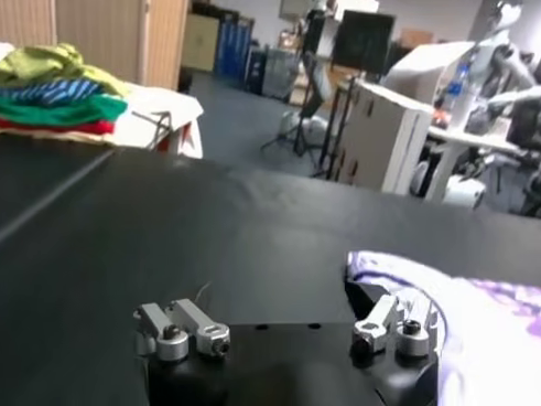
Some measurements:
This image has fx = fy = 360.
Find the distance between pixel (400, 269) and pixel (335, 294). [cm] 8.9cm
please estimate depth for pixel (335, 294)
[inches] 16.4in
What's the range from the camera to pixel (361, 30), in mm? 2202mm
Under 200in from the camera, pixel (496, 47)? yes
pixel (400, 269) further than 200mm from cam yes
